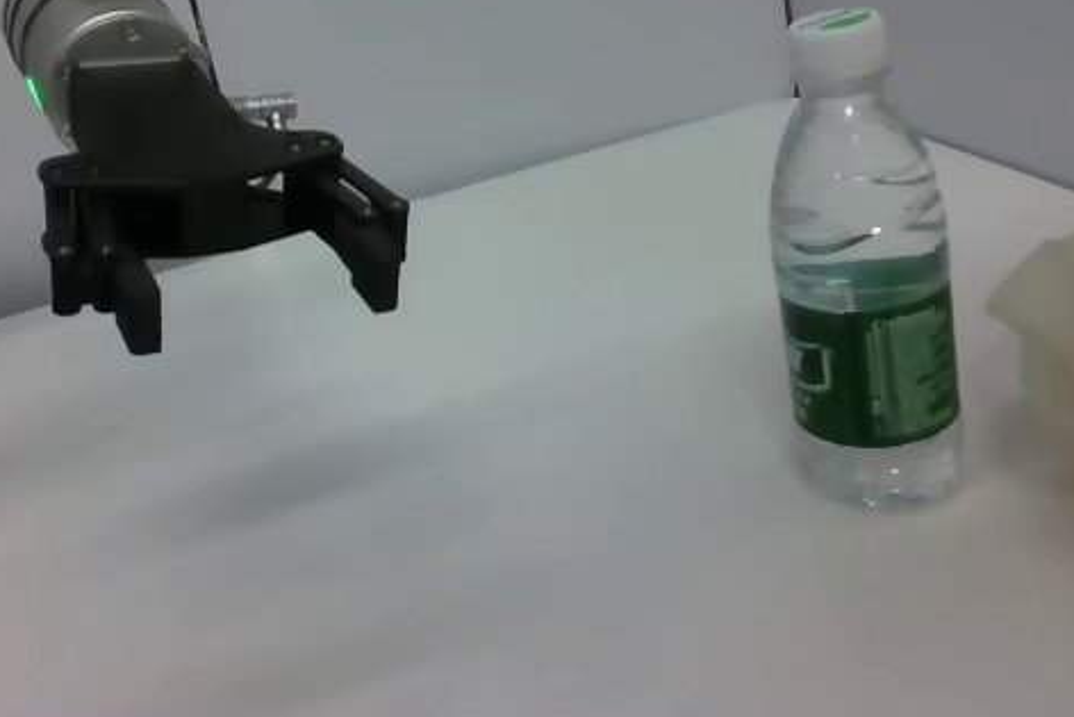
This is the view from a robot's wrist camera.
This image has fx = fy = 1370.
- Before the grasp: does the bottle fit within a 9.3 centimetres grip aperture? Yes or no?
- Yes
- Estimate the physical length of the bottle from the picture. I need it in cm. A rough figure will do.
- 18 centimetres
